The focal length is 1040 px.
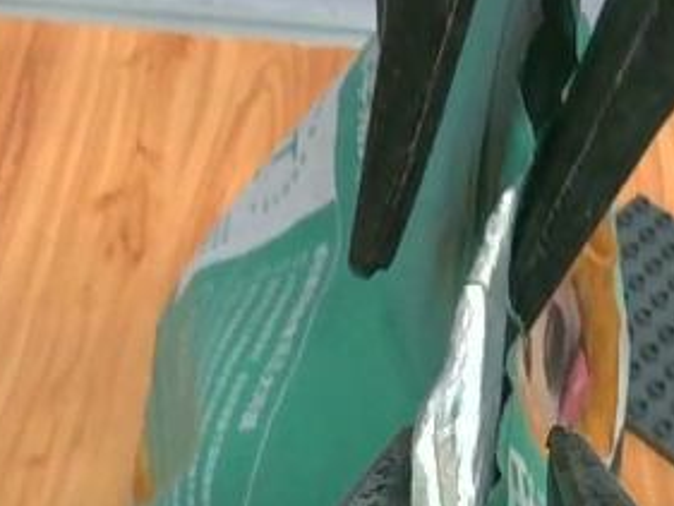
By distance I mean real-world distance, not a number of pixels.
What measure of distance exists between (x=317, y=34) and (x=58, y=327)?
0.955 feet

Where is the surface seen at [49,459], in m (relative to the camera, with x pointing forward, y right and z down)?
(0.504, -0.132, 0.097)

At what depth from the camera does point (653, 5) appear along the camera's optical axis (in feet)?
0.390

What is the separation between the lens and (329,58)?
2.228 feet

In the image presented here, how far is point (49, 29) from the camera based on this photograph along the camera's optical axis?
688 mm

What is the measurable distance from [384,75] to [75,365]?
1.427 feet

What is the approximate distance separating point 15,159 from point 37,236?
0.192 feet

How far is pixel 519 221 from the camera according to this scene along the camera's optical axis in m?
0.141

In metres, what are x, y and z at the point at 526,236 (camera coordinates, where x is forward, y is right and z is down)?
(0.141, 0.026, -0.002)

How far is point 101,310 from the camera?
0.557 m

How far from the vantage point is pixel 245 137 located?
0.634 metres

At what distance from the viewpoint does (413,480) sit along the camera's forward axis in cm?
11.9

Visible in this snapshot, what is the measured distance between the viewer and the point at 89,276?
56.9cm

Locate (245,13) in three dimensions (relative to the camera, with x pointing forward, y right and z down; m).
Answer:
(0.753, -0.060, -0.165)

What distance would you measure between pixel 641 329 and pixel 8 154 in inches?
14.42

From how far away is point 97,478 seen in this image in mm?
498
